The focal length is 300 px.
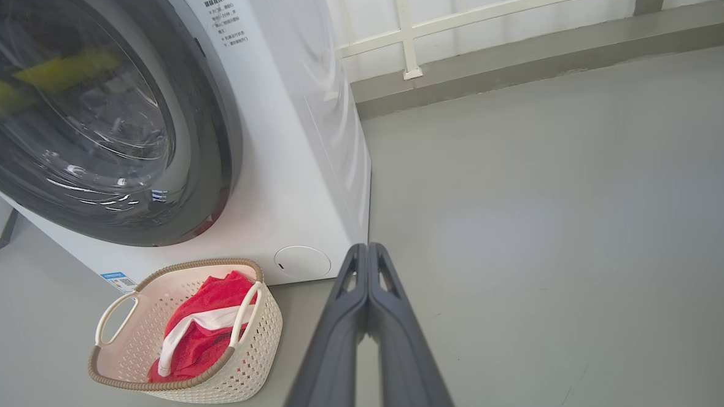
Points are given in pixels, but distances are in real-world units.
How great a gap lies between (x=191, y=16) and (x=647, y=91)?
1.08 metres

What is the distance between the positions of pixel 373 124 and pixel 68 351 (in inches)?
41.64

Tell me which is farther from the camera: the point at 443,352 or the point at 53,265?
the point at 53,265

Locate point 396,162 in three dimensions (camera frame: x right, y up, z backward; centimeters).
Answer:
(9.9, 11.7, -85.9)

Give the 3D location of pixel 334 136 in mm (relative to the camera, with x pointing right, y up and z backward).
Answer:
(-46, 112, -499)

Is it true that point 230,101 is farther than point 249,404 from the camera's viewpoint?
No

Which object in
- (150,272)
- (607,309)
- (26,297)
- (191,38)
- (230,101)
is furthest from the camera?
(26,297)

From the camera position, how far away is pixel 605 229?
1.671ft

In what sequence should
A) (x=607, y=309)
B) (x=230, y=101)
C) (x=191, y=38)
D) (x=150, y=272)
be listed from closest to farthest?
1. (x=191, y=38)
2. (x=230, y=101)
3. (x=607, y=309)
4. (x=150, y=272)

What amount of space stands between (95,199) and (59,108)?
139 millimetres

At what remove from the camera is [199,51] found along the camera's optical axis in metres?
0.30

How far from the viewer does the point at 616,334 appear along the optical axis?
38.4 cm

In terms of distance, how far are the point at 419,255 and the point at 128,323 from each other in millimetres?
542

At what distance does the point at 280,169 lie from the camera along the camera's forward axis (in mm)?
410

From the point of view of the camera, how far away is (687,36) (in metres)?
0.88

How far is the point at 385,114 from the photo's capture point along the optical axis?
3.575 feet

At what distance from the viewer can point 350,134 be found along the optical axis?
0.62 meters

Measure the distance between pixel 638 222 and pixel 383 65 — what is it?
2.867 ft

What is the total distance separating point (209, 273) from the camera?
1.811ft

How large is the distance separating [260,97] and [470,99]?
35.19 inches

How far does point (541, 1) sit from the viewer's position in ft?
3.02

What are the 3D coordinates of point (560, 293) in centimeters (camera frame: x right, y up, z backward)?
(29.9, -13.5, -44.8)

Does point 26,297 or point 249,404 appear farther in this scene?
point 26,297
